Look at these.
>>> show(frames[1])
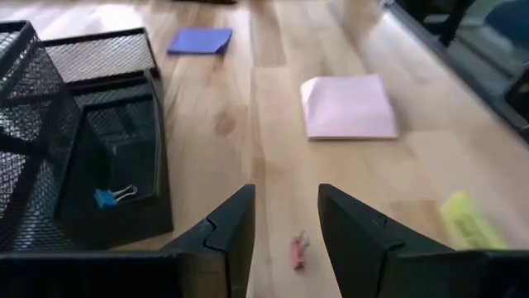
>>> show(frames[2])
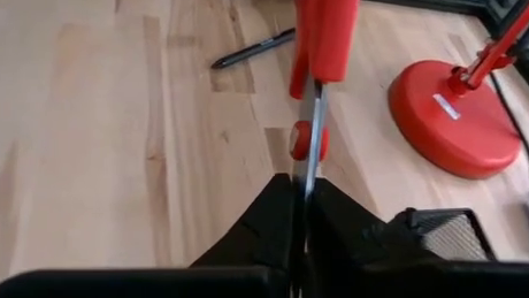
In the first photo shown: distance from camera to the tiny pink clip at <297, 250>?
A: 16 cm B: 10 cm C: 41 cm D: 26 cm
A
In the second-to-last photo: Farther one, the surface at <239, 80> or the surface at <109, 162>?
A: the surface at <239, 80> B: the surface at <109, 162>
A
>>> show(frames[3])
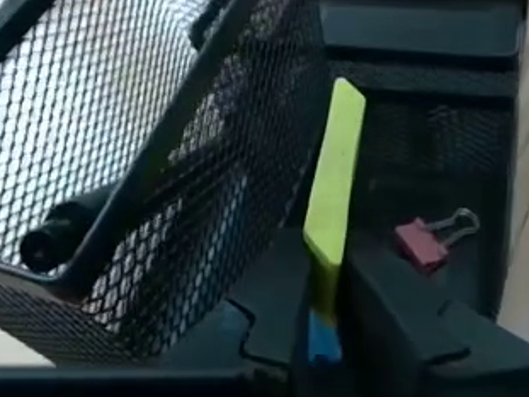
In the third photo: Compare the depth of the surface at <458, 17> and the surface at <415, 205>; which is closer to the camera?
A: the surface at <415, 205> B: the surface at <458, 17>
A
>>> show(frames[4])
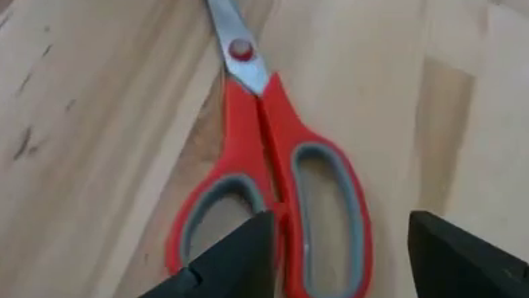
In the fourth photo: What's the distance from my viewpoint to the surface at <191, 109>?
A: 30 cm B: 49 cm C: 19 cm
C
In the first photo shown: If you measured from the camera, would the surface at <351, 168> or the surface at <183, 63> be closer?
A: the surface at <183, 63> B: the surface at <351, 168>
B
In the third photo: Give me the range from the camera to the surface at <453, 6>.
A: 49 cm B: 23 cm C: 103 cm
B
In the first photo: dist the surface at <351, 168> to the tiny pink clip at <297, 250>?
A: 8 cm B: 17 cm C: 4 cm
A
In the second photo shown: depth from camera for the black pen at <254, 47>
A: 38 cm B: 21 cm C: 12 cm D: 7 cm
A
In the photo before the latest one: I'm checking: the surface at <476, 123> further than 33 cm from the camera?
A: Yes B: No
B
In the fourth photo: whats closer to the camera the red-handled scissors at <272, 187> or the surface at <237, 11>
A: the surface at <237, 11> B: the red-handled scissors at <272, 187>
B
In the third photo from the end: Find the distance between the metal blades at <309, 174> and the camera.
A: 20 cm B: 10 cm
B
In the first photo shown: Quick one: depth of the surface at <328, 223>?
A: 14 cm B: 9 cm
B
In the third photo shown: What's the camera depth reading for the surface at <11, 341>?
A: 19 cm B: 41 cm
A
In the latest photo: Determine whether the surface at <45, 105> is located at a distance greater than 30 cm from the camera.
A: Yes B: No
B
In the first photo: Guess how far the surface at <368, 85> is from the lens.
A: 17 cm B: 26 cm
B
